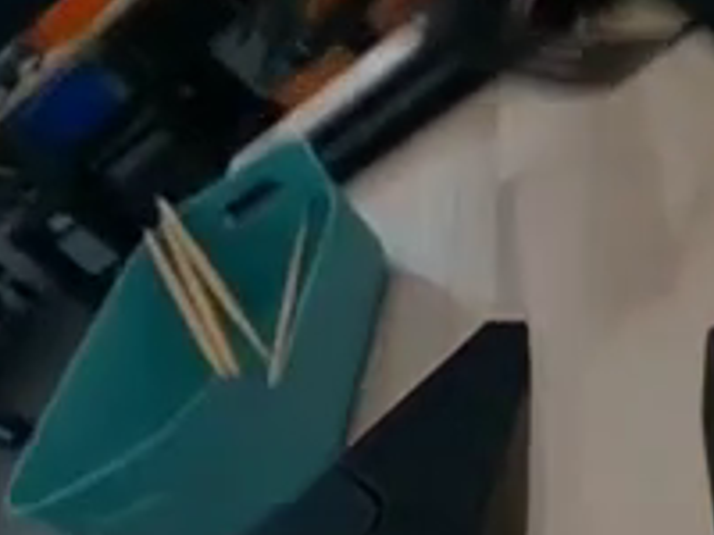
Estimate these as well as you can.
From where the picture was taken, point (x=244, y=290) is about 0.651 meters away.
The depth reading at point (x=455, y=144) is 0.657 meters.
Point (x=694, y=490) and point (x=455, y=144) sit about 0.340 meters from each other.
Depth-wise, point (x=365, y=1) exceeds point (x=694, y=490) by 2.310 meters.
